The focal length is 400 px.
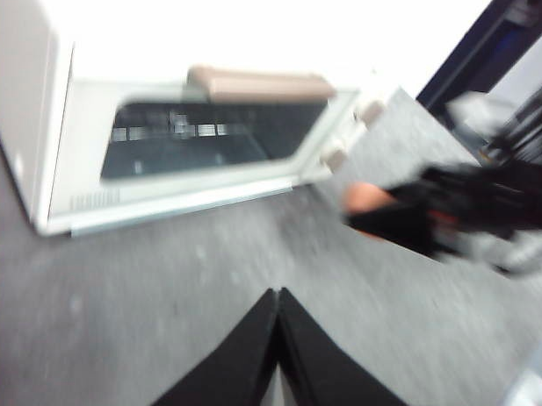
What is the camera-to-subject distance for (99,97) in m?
0.257

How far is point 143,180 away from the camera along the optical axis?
0.352 meters

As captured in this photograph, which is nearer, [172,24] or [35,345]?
[172,24]

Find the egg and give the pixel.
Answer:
[365, 198]

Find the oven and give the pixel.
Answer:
[193, 140]

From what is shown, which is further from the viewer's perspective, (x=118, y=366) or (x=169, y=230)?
(x=169, y=230)

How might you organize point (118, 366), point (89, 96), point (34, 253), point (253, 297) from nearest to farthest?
point (89, 96), point (118, 366), point (34, 253), point (253, 297)

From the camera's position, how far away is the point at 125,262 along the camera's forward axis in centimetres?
37.3

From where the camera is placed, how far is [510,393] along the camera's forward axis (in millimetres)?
489

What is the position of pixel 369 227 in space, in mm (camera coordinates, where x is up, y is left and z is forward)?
(-25, -99, 399)

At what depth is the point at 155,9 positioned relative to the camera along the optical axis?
267mm

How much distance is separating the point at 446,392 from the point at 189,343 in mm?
296

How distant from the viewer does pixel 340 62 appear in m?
0.368

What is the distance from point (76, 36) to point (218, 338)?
0.266 meters

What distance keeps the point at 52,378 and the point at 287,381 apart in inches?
10.28

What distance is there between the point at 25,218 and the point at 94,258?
0.224 feet

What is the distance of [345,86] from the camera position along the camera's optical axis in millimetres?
403

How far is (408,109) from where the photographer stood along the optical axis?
1.001 meters

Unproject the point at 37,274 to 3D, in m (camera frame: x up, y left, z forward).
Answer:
(-0.058, 0.191, 0.331)
